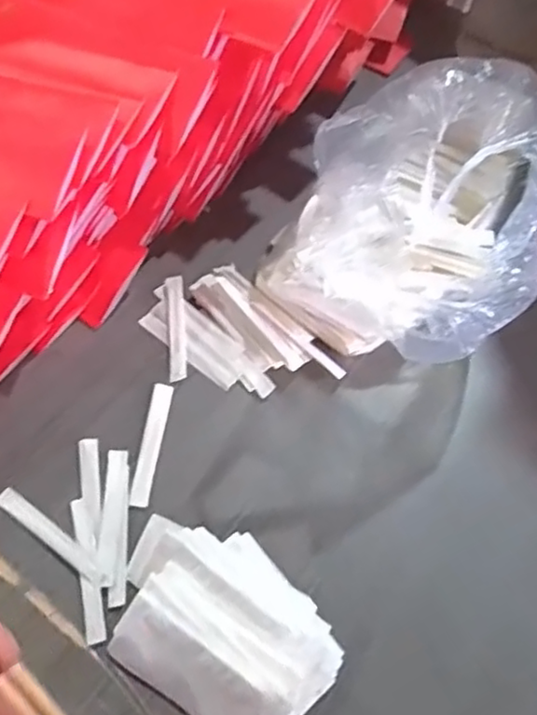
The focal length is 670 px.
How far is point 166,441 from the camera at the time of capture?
483 mm

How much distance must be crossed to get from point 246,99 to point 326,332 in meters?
0.193

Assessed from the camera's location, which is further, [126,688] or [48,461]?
[48,461]

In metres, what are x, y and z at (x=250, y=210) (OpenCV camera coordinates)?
(-0.016, -0.132, 0.594)

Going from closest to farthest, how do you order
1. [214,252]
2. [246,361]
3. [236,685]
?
1. [236,685]
2. [246,361]
3. [214,252]

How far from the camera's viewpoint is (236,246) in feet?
1.888

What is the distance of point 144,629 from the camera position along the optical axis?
15.83 inches

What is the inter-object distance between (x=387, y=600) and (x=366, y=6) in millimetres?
458

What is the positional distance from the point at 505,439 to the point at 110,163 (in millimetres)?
358

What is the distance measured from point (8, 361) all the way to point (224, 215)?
0.735 feet

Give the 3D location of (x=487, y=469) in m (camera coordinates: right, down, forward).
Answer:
(0.161, 0.083, 0.501)

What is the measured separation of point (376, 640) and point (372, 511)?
0.273ft

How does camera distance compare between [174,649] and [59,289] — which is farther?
[59,289]

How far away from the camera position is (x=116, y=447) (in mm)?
475

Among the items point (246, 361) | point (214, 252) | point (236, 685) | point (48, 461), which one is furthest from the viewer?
point (214, 252)

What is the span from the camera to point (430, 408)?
52.0 centimetres

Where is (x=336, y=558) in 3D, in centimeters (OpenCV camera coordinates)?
(4.5, 13.5, 45.5)

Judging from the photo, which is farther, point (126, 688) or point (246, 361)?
point (246, 361)

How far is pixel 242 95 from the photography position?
1.675 ft

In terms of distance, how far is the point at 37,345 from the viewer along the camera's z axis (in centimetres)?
49.8

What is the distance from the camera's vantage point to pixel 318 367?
1.686 feet

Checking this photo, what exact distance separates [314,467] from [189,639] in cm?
14.6

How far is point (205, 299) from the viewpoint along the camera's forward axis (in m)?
0.531
